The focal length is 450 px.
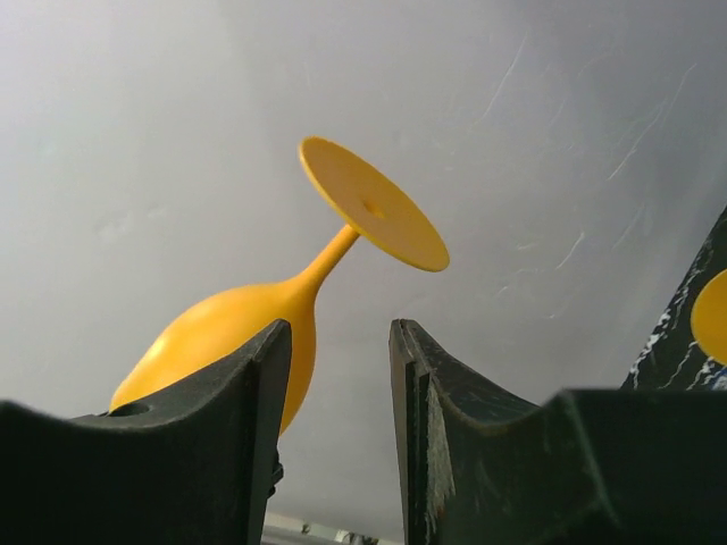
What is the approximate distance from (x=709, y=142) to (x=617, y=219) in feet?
0.477

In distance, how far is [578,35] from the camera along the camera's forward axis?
517mm

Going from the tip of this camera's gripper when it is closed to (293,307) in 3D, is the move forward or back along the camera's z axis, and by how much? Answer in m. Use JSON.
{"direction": "forward", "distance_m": 0.044}

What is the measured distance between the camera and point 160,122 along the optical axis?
1.695 ft

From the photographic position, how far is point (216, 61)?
1.645 feet

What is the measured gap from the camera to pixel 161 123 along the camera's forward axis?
51.7 centimetres

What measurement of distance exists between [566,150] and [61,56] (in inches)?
23.55

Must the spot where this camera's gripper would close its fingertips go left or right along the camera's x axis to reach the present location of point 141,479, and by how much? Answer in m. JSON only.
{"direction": "left", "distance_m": 0.018}

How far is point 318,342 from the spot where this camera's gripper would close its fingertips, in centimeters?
47.3

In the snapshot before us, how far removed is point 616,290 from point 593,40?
32.3 centimetres

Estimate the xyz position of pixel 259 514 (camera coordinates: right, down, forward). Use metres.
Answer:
(-0.024, 0.055, 0.102)

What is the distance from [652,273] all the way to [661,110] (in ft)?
0.696

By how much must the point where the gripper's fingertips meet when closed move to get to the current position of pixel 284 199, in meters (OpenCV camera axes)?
(-0.090, -0.112, 0.403)

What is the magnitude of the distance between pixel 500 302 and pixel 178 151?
454 mm

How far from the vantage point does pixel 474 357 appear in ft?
2.085

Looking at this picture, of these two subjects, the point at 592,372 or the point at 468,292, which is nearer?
the point at 468,292

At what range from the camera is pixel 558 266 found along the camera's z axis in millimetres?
602

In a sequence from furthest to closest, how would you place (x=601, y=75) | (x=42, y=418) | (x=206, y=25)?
(x=601, y=75) → (x=206, y=25) → (x=42, y=418)

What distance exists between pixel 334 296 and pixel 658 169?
45.1cm

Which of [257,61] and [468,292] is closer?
[257,61]

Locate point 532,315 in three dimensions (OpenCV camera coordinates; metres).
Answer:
(0.234, 0.053, 0.621)

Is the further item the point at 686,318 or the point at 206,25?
the point at 686,318

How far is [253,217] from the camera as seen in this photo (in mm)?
556

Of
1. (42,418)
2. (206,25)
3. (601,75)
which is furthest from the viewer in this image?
(601,75)

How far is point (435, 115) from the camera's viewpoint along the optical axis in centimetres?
53.3

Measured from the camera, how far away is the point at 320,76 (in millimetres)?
513

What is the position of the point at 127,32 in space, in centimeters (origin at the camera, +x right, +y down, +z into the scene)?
(-26.0, -26.9, 48.7)
